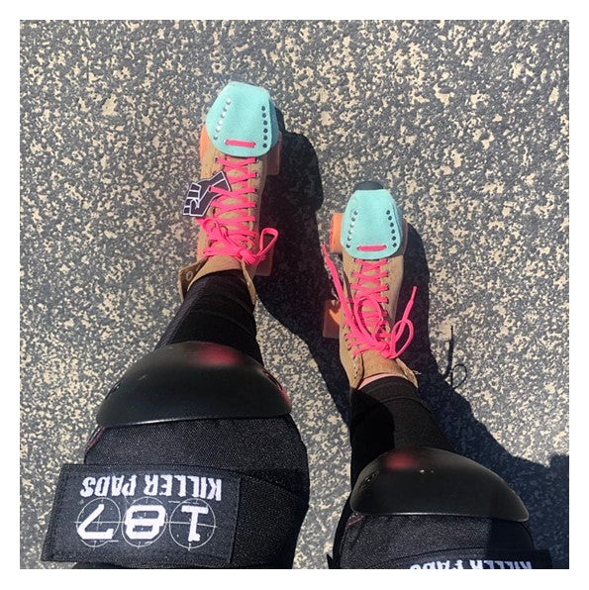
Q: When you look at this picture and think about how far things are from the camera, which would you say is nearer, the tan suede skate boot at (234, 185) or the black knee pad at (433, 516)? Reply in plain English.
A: In the comparison between the tan suede skate boot at (234, 185) and the black knee pad at (433, 516), the closer to the camera is the black knee pad.
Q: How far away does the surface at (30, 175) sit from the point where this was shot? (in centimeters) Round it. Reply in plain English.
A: The estimated depth of the surface at (30, 175) from the camera is 103 cm.
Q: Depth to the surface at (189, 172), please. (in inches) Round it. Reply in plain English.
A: The camera sees the surface at (189, 172) at a depth of 41 in.
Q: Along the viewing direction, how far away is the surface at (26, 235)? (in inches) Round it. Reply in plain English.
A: The z-distance from the camera to the surface at (26, 235) is 41 in.
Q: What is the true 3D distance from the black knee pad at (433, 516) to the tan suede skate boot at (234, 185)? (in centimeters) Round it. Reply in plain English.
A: The black knee pad at (433, 516) and the tan suede skate boot at (234, 185) are 46 cm apart.
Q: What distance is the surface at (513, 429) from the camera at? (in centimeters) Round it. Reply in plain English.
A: From the lens, the surface at (513, 429) is about 109 cm away.
